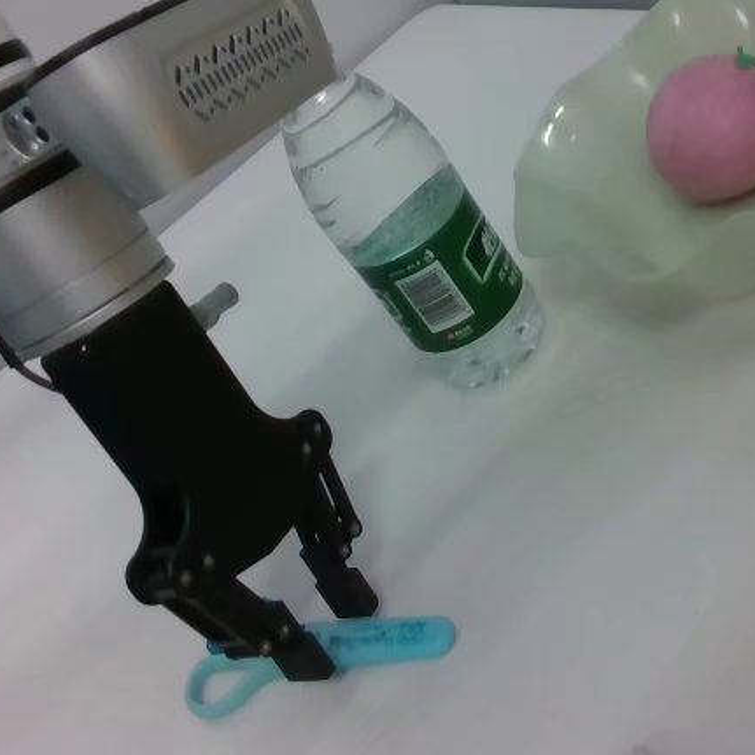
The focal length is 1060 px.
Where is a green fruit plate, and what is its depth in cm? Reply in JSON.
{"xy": [594, 212], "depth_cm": 48.9}
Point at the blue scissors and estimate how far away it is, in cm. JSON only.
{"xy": [368, 643], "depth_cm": 39.1}
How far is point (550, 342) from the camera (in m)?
0.48
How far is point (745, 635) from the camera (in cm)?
32.2
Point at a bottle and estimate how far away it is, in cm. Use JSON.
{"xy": [421, 237], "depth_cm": 42.7}
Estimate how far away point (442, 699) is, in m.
0.36
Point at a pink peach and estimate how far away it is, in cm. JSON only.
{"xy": [726, 128], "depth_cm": 44.4}
